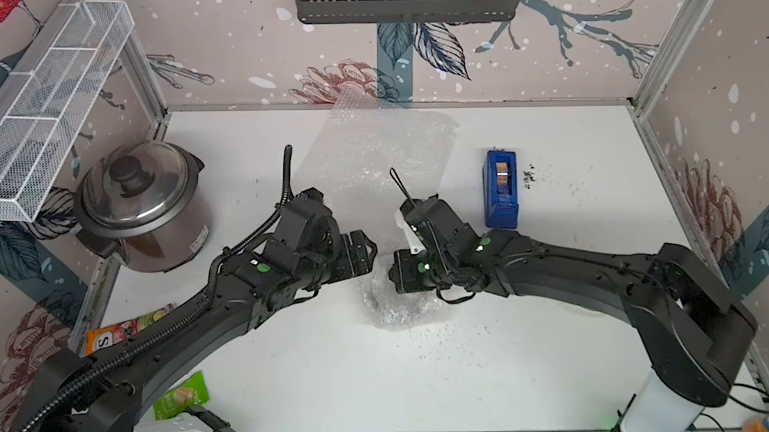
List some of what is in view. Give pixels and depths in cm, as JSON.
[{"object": "steel rice cooker", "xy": [142, 204], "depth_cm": 86.6}]
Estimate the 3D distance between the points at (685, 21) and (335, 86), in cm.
77.8
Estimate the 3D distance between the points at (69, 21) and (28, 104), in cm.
18.5
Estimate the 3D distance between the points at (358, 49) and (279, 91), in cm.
24.0
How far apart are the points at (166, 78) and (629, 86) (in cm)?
112.3
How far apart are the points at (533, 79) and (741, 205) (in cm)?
49.6
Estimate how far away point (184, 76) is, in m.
1.217
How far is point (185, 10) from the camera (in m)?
1.085
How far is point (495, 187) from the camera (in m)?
1.023
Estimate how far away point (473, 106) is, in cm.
126.4
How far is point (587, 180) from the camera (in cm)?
110.3
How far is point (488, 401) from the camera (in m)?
0.819
